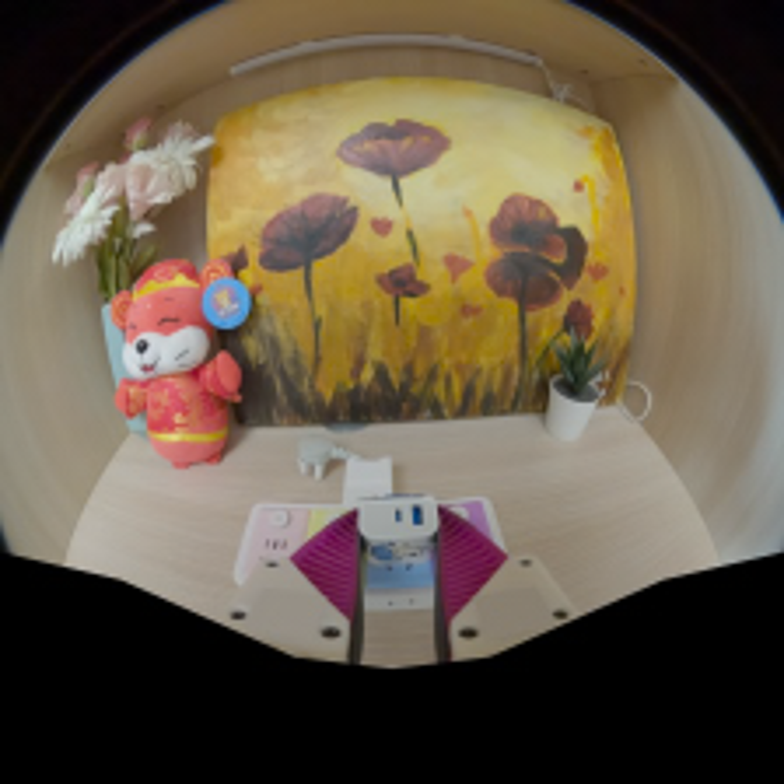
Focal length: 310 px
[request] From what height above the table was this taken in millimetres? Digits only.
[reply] 223
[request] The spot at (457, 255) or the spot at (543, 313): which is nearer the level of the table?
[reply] spot at (543, 313)
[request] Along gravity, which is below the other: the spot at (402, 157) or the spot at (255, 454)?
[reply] spot at (255, 454)
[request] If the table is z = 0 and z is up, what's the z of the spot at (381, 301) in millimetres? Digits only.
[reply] 135
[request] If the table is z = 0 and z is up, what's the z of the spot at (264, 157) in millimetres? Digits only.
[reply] 306
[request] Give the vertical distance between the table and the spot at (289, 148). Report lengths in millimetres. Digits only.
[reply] 310
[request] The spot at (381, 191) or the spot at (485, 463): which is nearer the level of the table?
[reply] spot at (485, 463)
